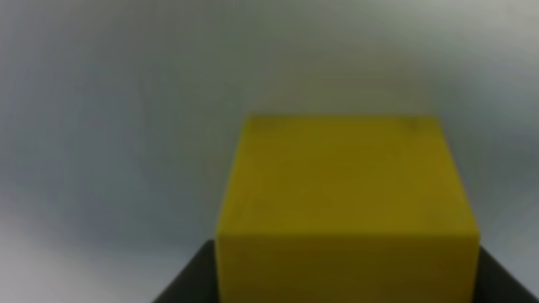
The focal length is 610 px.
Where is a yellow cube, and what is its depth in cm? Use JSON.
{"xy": [345, 213], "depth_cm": 9.9}
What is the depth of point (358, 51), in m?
0.120
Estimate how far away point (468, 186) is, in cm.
13.4
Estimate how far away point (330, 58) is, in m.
0.121
